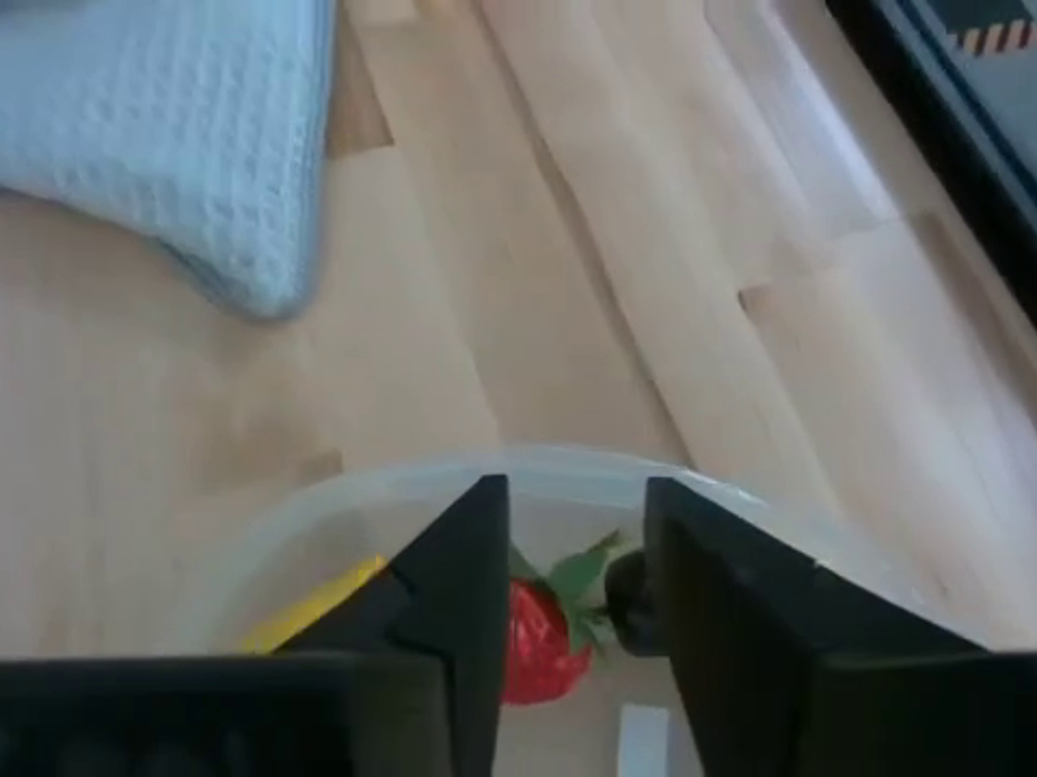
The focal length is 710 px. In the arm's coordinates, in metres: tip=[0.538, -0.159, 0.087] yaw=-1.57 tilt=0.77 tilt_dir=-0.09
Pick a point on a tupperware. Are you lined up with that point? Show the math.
Tupperware: pixel (571, 488)
Spot straight below the gripper: (546, 572)
Offset right in the image ~ 0.008 m
Offset up in the image ~ 0.025 m
Image right, in the arm's axes = (cos(yaw), sin(yaw)) = (cos(-1.57), sin(-1.57)) = (0.001, -1.000)
Image up, in the arm's axes = (-sin(yaw), cos(yaw)) = (1.000, 0.001)
Move = offset right * image right + offset up * image up = 0.008 * (0.001, -1.000) + 0.025 * (1.000, 0.001) = (0.025, -0.008) m
Target = tip + move = (0.538, -0.159) + (0.025, -0.008) = (0.563, -0.167) m
Length of the move = sqrt(0.025**2 + (-0.008)**2) = 0.026 m
Lined up (within 0.02 m)? 0.026 >= 0.02, so no
